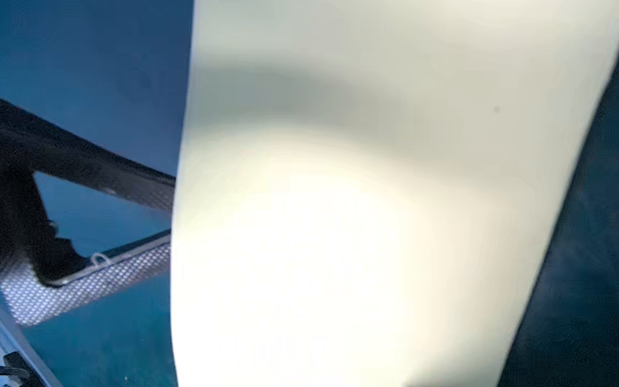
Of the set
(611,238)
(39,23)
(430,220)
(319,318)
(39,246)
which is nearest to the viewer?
(611,238)

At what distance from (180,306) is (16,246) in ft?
0.17

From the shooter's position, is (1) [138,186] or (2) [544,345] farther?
(1) [138,186]

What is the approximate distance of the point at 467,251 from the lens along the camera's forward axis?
0.07 metres

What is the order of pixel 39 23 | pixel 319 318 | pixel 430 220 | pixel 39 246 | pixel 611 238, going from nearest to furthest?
pixel 611 238
pixel 430 220
pixel 319 318
pixel 39 246
pixel 39 23

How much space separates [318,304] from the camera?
9.9 centimetres

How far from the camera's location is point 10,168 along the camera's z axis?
0.12 meters

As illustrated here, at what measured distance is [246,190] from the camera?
10.7 centimetres

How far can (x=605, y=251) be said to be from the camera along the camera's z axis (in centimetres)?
5.1

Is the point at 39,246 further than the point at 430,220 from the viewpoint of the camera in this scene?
Yes

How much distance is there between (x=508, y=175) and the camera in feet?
0.19

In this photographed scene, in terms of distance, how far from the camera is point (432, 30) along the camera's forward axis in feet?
0.20

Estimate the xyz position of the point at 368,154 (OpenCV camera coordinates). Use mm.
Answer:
(13, -8, 77)

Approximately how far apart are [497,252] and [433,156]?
0.069 ft

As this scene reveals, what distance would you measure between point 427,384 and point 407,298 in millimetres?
20

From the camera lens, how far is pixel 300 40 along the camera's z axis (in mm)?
82

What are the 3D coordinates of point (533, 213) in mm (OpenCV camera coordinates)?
(39, 3, 56)

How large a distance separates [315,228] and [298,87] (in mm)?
31

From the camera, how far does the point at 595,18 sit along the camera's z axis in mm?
46

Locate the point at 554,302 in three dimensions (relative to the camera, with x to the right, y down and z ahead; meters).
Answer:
(0.044, 0.018, 0.057)

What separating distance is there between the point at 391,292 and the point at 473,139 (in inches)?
1.49

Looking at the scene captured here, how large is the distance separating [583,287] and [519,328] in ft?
0.05

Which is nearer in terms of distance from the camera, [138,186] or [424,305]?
[424,305]
